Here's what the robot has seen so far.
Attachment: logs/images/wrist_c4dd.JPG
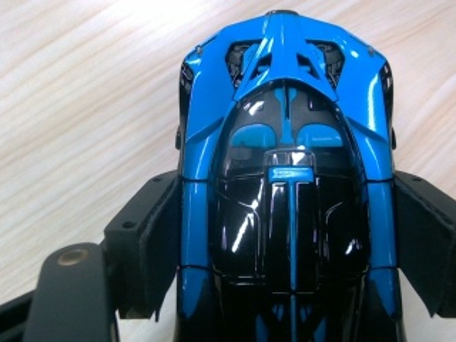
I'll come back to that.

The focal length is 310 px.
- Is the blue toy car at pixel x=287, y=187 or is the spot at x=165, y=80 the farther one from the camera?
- The spot at x=165, y=80.
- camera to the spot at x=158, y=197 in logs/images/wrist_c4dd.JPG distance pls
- Around 7.7 centimetres.
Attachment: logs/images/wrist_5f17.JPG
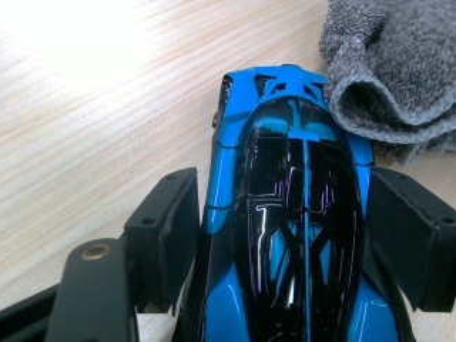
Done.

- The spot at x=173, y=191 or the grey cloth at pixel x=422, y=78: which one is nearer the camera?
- The spot at x=173, y=191.
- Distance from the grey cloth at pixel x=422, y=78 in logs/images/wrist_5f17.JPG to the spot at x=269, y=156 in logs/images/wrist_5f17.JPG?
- Around 7.5 centimetres.
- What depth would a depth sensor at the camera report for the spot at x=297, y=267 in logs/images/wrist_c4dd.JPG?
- Around 7.2 centimetres.
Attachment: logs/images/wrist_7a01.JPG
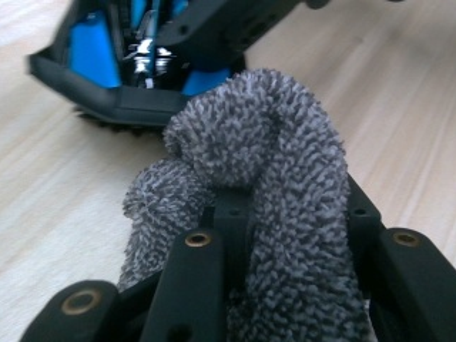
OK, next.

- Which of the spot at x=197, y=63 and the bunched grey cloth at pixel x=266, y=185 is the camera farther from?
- The spot at x=197, y=63.
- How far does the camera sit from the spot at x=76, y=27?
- Around 10.4 centimetres.
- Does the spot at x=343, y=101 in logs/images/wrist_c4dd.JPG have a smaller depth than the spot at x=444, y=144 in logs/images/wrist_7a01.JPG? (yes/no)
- Yes.
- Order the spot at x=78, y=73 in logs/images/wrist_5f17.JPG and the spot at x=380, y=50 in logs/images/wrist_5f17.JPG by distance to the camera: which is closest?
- The spot at x=380, y=50 in logs/images/wrist_5f17.JPG.
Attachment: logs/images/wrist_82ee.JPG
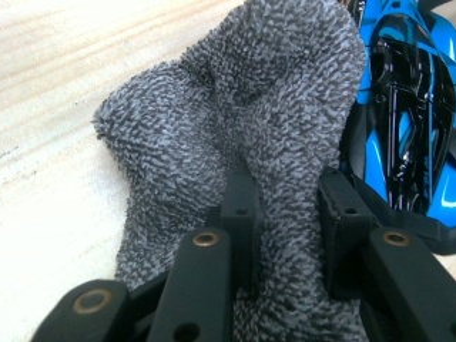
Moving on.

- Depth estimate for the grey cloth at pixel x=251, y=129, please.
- Around 9.0 centimetres.
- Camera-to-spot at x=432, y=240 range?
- Around 10.6 centimetres.
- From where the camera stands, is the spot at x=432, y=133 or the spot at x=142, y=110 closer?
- The spot at x=142, y=110.
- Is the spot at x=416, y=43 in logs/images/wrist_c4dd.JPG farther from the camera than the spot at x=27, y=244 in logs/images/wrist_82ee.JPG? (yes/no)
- Yes.
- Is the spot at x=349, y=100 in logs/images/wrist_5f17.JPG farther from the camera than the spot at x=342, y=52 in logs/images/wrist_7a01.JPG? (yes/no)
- No.
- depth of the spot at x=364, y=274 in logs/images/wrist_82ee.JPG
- Around 6.9 centimetres.
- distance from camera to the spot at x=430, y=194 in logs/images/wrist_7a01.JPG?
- Around 13.9 centimetres.
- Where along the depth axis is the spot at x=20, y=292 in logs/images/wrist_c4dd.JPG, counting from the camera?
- Around 12.1 centimetres.
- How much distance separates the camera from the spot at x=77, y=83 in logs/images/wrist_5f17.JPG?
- Around 16.1 centimetres.
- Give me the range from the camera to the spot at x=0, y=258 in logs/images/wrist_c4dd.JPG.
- Around 12.6 centimetres.
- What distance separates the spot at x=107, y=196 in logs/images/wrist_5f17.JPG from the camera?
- Around 12.9 centimetres.
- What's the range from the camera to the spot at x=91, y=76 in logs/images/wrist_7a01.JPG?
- Around 9.8 centimetres.
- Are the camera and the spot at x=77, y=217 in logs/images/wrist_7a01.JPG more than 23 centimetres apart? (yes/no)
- No.
